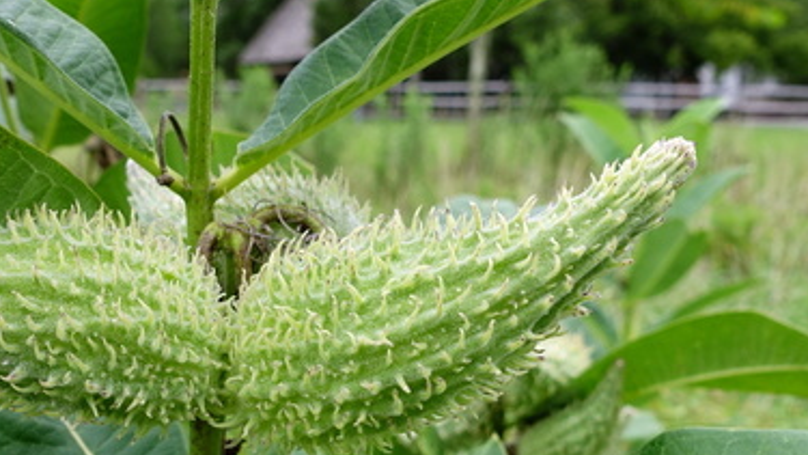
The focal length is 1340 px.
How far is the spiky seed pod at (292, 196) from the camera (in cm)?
27.3
